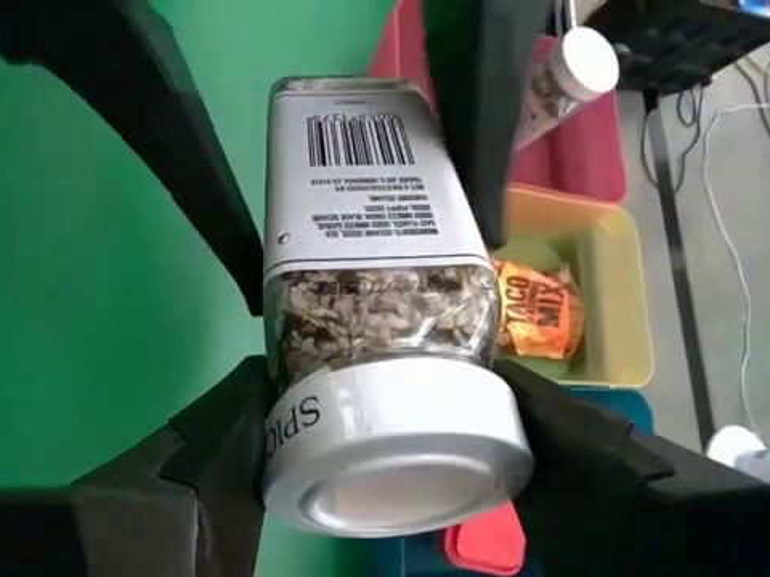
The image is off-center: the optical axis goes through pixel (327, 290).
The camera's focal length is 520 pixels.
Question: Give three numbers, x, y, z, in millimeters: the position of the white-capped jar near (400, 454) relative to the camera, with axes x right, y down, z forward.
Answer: (10, 24, 76)

